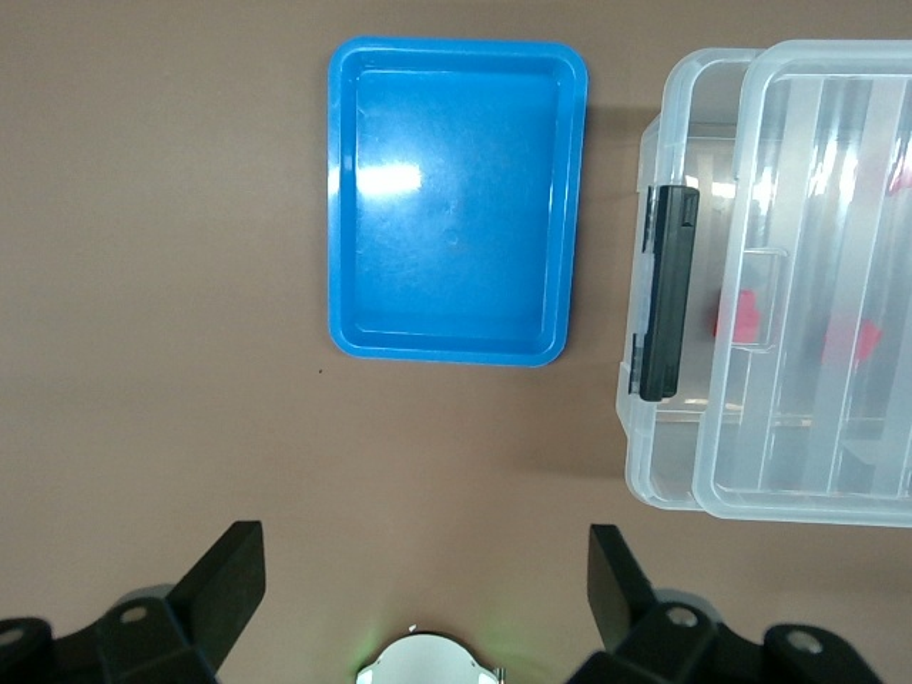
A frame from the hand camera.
1. How wide must the gripper open to fit around the blue tray located at column 458, row 134 (mm)?
About 262 mm.
2. What's the camera's distance to the blue tray located at column 458, row 134 (mm)?
About 590 mm.
